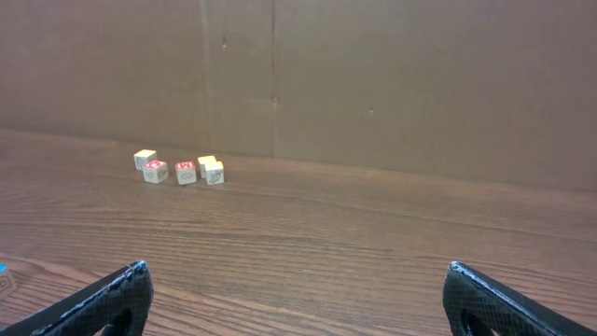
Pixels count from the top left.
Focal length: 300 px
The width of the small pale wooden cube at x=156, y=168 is 1.6 inches.
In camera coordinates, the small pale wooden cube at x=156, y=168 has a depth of 20.8 inches.
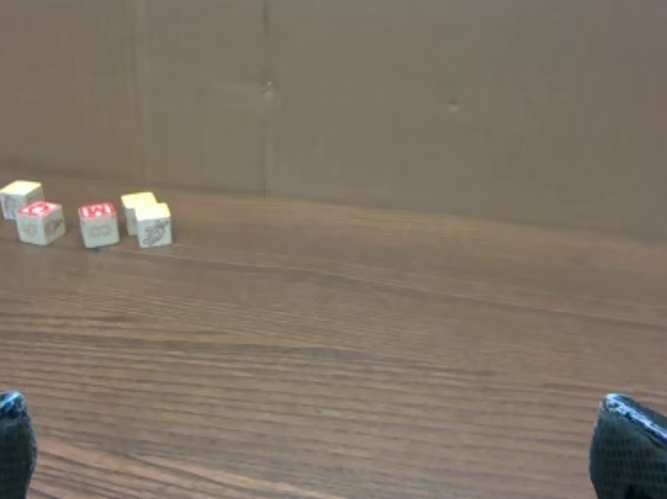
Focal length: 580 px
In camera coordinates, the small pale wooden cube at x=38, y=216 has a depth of 20.8 inches.
